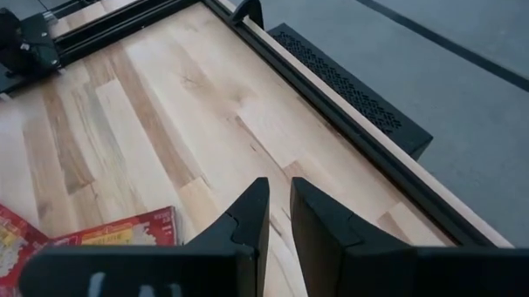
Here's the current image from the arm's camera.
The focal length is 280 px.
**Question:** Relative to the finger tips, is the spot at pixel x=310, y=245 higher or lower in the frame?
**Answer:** lower

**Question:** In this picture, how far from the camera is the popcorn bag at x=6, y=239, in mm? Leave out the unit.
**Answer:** 356

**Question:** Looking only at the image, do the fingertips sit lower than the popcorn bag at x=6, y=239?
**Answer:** no

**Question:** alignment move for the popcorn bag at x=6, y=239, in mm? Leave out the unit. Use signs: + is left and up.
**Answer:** (321, -186)

